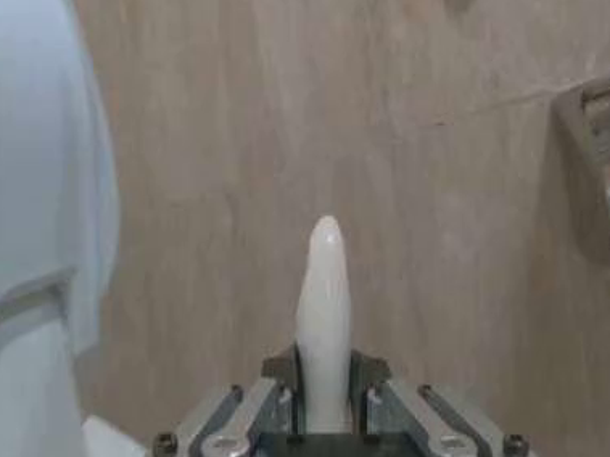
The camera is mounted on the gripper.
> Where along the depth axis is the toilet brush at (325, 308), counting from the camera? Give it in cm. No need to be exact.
19 centimeters
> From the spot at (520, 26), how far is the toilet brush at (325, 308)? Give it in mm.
451 millimeters
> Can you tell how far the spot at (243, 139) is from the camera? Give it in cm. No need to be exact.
60 centimeters
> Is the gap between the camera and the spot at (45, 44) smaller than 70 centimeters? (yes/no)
Yes
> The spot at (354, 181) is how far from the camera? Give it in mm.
577 millimeters
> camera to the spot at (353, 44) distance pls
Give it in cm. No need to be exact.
57 centimeters
